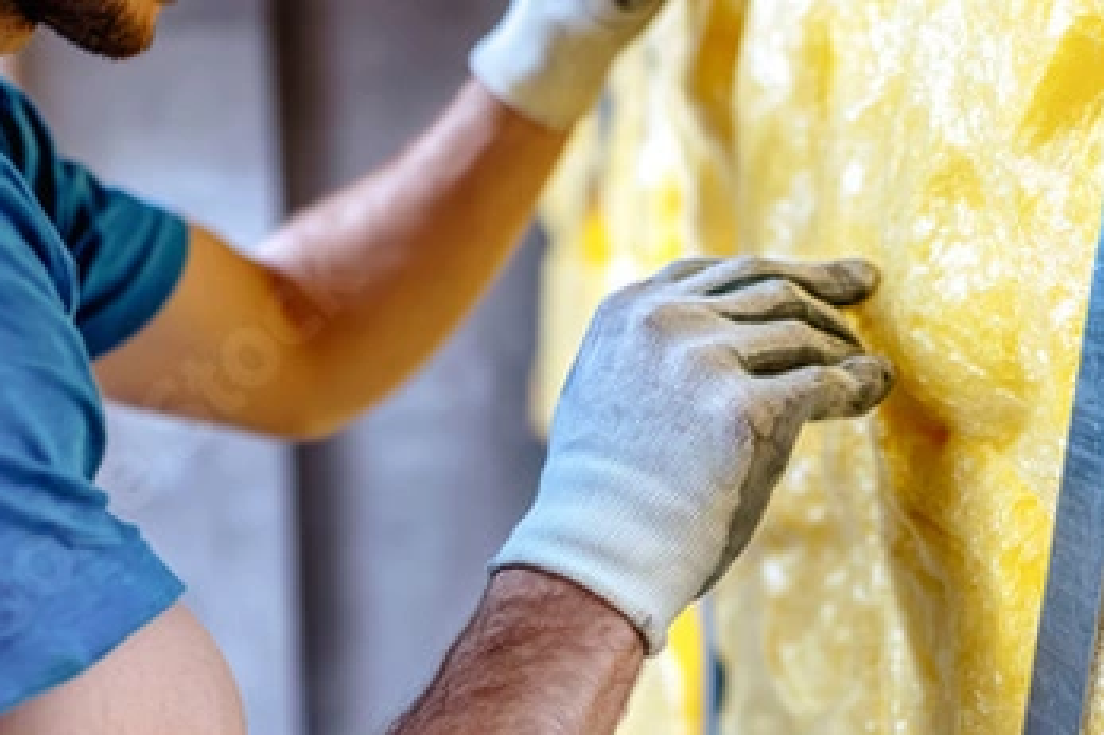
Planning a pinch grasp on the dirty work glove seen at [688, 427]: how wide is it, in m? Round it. 0.11 m
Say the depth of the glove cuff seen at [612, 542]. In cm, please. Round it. 108 cm
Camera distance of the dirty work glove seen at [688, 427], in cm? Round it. 109 cm
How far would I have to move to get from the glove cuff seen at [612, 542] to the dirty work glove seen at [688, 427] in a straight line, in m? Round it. 0.06 m
